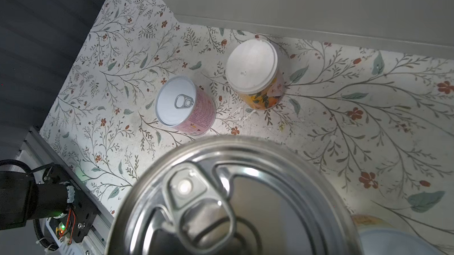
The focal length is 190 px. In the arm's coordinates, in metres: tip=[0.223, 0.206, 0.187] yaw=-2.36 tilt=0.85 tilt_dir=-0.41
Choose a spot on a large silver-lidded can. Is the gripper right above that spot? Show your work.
Large silver-lidded can: pixel (233, 225)
Going straight down, the gripper lands at: (230, 238)
Gap right in the image ≈ 0.014 m
Gap up in the image ≈ 0.010 m
Image right, in the arm's axes = (cos(yaw), sin(yaw)) = (cos(-2.36), sin(-2.36)) = (-0.710, -0.704)
Image up, in the arm's axes = (-sin(yaw), cos(yaw)) = (0.704, -0.710)
Move = gap right · image right + gap up · image up = 0.014 · (-0.710, -0.704) + 0.010 · (0.704, -0.710) = (-0.003, -0.017) m
New position = tip + move = (0.223, 0.206) + (-0.003, -0.017) = (0.220, 0.189) m
Distance to move = √((-0.003)² + (-0.017)²) = 0.017 m
Lined up (within 0.02 m)? 0.017 < 0.02, so yes
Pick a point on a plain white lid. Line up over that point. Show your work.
Plain white lid: pixel (252, 62)
Going straight down, the gripper lands at: (230, 238)
Gap right in the image ≈ -0.010 m (measured parallel to the ground, though from here the point appears right of the landing spot)
Gap up in the image ≈ 0.162 m
Image right, in the arm's axes = (cos(yaw), sin(yaw)) = (cos(-2.36), sin(-2.36)) = (-0.710, -0.704)
Image up, in the arm's axes = (-sin(yaw), cos(yaw)) = (0.704, -0.710)
Move = gap right · image right + gap up · image up = -0.010 · (-0.710, -0.704) + 0.162 · (0.704, -0.710) = (0.121, -0.108) m
New position = tip + move = (0.223, 0.206) + (0.121, -0.108) = (0.344, 0.098) m
Distance to move = √(0.121² + (-0.108)²) = 0.162 m
Lined up before the move (within 0.02 m)? 0.162 ≥ 0.02, so no
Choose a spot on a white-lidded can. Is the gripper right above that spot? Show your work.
White-lidded can: pixel (184, 106)
Going straight down, the gripper lands at: (230, 238)
Gap right in the image ≈ -0.118 m
Gap up in the image ≈ 0.134 m
Image right, in the arm's axes = (cos(yaw), sin(yaw)) = (cos(-2.36), sin(-2.36)) = (-0.710, -0.704)
Image up, in the arm's axes = (-sin(yaw), cos(yaw)) = (0.704, -0.710)
Move = gap right · image right + gap up · image up = -0.118 · (-0.710, -0.704) + 0.134 · (0.704, -0.710) = (0.178, -0.012) m
New position = tip + move = (0.223, 0.206) + (0.178, -0.012) = (0.401, 0.194) m
Distance to move = √(0.178² + (-0.012)²) = 0.178 m
Lined up (within 0.02 m)? 0.178 ≥ 0.02, so no
